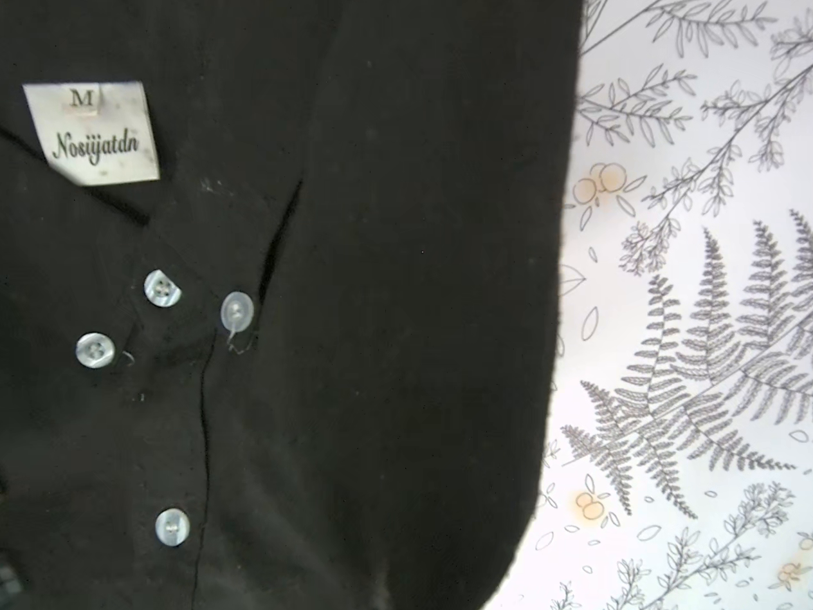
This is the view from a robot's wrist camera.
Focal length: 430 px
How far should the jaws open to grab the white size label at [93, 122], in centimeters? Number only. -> 3.5
